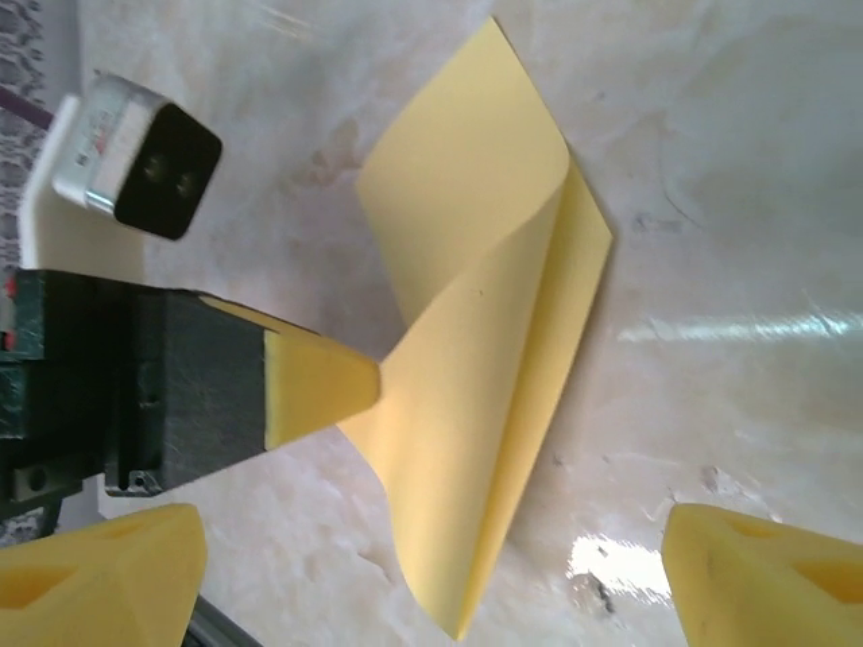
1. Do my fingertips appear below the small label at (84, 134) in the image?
yes
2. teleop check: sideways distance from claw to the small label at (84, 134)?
0.103 m left
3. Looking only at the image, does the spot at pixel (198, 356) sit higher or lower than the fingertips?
higher
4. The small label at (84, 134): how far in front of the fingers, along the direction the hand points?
0.096 m
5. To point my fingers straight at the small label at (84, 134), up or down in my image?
up
